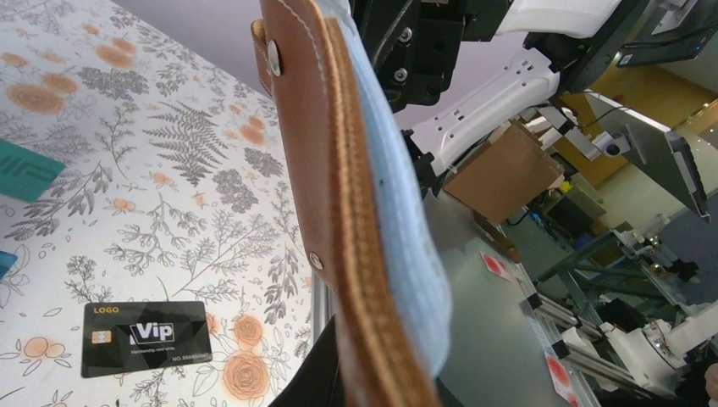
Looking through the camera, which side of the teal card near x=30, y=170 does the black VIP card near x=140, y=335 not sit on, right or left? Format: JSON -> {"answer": "left"}
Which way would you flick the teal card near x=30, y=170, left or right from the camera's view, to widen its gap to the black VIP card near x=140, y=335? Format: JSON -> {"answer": "left"}
